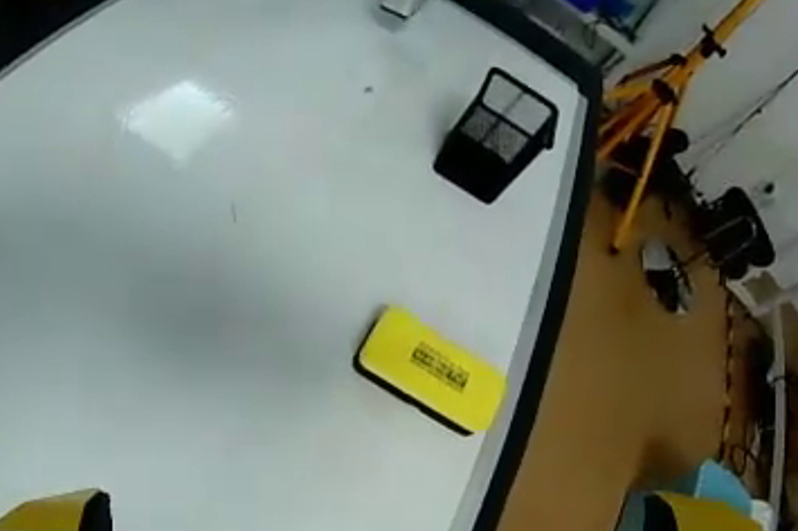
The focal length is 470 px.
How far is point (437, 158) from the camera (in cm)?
45.1
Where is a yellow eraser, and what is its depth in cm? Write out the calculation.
Location: (403, 354)
Edges: (368, 333), (496, 413)
Size in pixels = sqrt((496 - 368)**2 + (413 - 333)**2) = 151 px
Physical size ~ 11.1 cm
Distance from the camera = focal length * physical size / size in pixels = 470 * 11.1 / 151 = 34.5 cm
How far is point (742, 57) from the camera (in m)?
1.598
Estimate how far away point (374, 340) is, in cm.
32.7
